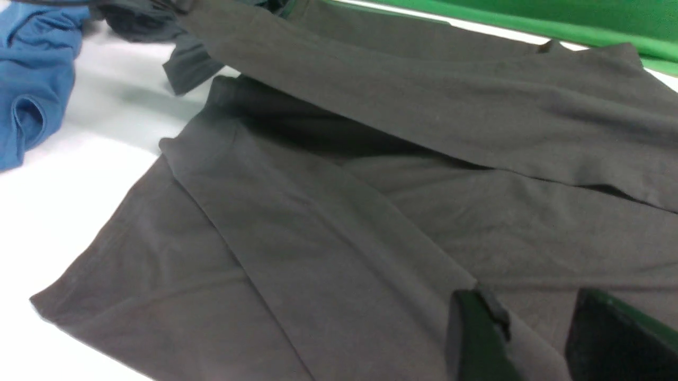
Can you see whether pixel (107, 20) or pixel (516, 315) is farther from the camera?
pixel (107, 20)
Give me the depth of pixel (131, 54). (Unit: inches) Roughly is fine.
22 inches
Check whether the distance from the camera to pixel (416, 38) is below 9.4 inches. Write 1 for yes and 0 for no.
0
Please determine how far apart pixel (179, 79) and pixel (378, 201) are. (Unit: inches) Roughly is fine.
11 inches
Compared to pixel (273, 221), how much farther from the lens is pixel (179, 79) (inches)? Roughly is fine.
4 inches
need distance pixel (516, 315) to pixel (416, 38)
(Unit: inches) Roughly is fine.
12 inches
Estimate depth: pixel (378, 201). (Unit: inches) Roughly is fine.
17 inches
